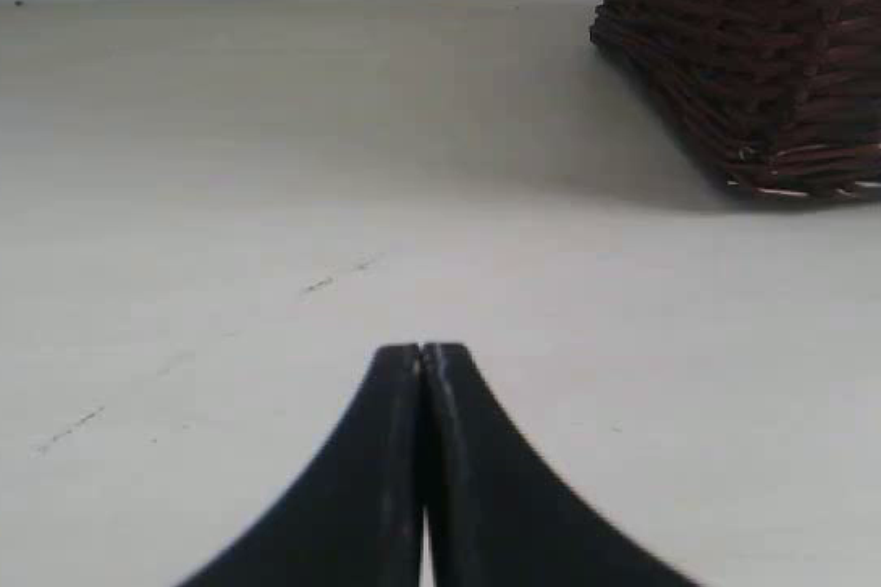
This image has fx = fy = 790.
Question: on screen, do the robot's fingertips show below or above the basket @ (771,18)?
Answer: below

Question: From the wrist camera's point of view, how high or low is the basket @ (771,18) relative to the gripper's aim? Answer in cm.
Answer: up: 1.2

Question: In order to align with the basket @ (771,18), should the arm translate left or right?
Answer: right

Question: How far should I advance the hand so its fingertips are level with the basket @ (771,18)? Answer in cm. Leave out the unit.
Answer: 30.0

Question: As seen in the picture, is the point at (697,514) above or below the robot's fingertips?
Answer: below

